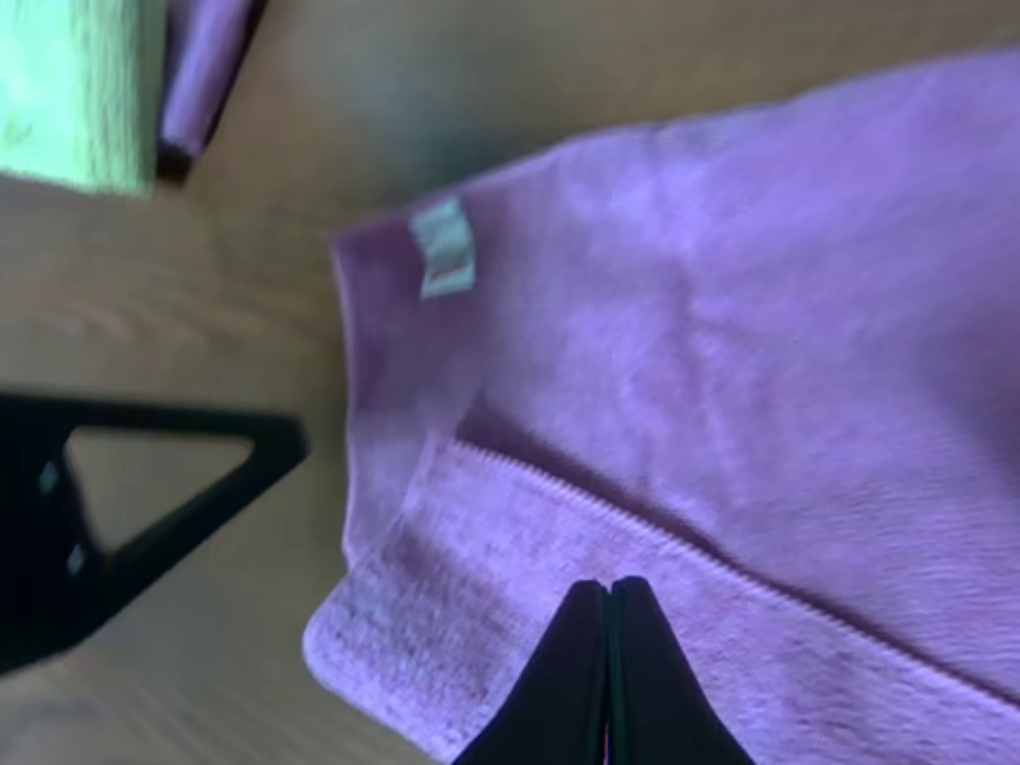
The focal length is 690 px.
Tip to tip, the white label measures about 1.4 inches.
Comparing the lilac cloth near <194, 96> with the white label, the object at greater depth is the lilac cloth.
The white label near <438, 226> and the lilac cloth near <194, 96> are 8.5 inches apart.
